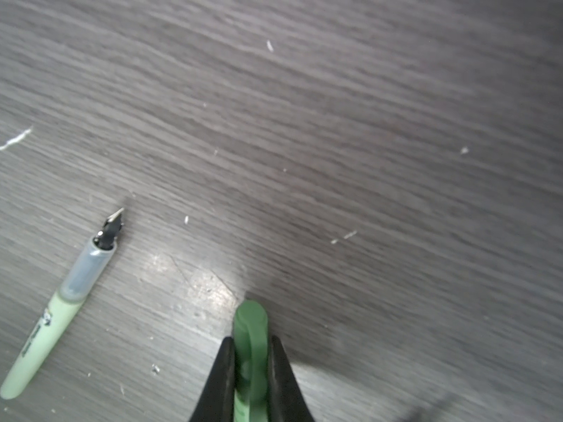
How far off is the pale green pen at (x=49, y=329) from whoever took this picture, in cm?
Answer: 9.1 centimeters
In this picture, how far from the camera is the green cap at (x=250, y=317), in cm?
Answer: 8.7 centimeters
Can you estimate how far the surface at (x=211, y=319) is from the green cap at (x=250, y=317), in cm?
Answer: 2.1 centimeters
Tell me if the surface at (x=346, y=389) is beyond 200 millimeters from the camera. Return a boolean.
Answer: False
